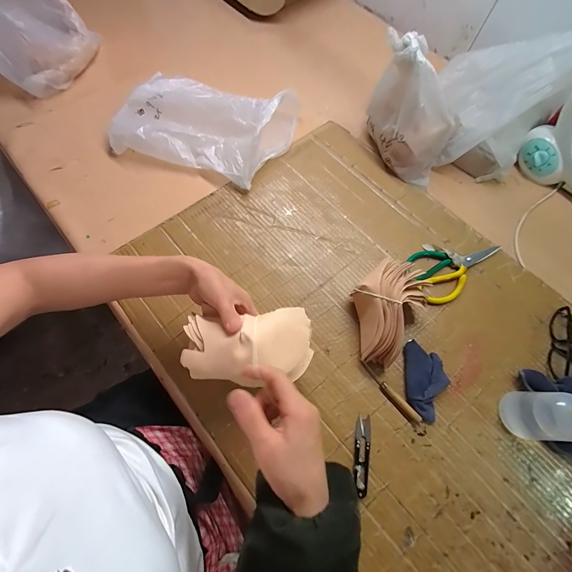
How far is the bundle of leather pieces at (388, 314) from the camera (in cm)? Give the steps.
Opposite edges: (411, 263), (361, 361)
Actual size ≈ 17.5 cm
Apparent size = √((411 - 361)² + (361 - 263)²) = 110 px
Focal length ≈ 290 px
Depth = focal length × actual size / apparent size = 290 × 17.5 / 110 = 46.1 cm
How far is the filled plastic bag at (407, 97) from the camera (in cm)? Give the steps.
Opposite edges: (424, 36), (389, 168)
Actual size ≈ 26.4 cm
Apparent size = √((424 - 389)² + (168 - 36)²) = 137 px
Depth = focal length × actual size / apparent size = 290 × 26.4 / 137 = 55.9 cm
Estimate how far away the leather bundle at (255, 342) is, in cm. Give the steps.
Opposite edges: (180, 361), (313, 351)
Actual size ≈ 16.6 cm
Apparent size = √((313 - 180)² + (361 - 351)²) = 133 px
Depth = focal length × actual size / apparent size = 290 × 16.6 / 133 = 36.2 cm
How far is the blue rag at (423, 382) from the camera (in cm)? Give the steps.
Opposite edges: (422, 347), (425, 423)
Actual size ≈ 11.8 cm
Apparent size = √((425 - 422)² + (423 - 347)²) = 76 px
Depth = focal length × actual size / apparent size = 290 × 11.8 / 76 = 45.0 cm
